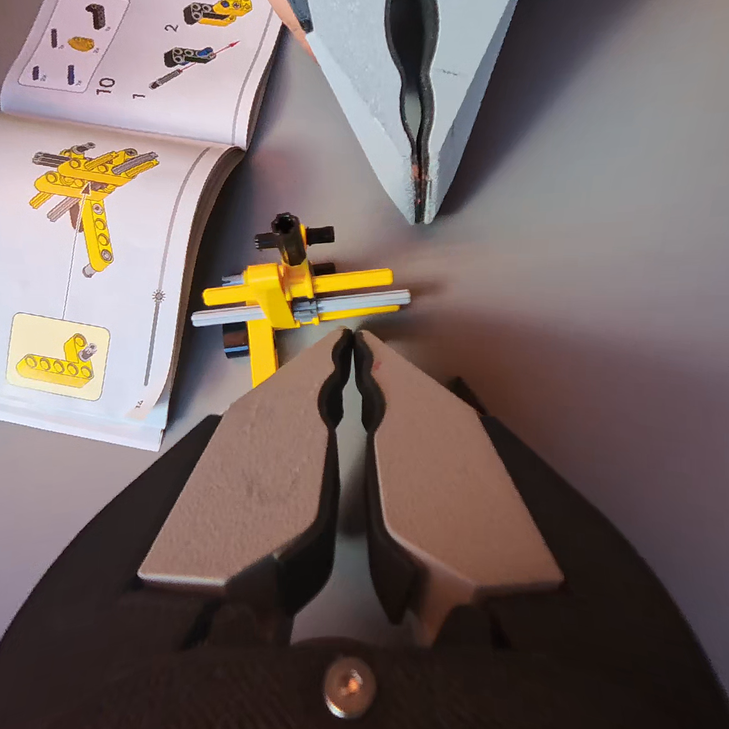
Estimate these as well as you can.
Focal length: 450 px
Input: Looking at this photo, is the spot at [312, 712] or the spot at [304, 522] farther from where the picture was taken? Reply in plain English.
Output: Given the spot at [312, 712] and the spot at [304, 522], the farther one from the lens is the spot at [304, 522].
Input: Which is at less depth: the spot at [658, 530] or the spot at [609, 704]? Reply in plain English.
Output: Of the spot at [609, 704] and the spot at [658, 530], the one nearer the lens is the spot at [609, 704].
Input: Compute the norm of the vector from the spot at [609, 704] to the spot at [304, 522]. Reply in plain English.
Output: The actual distance between the spot at [609, 704] and the spot at [304, 522] is close to 45 mm.
